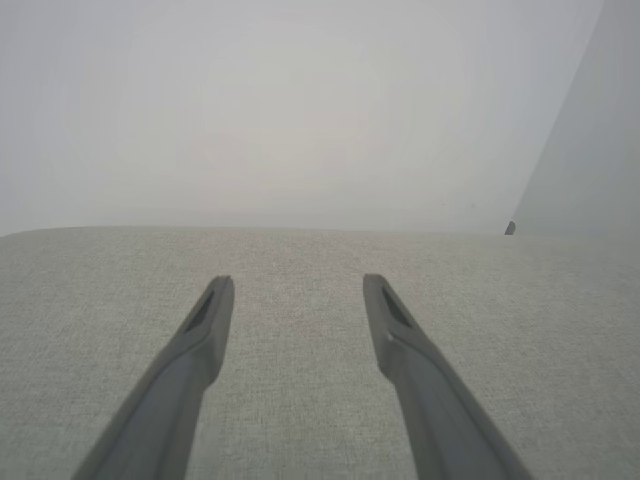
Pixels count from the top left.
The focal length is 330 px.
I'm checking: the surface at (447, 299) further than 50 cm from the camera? no
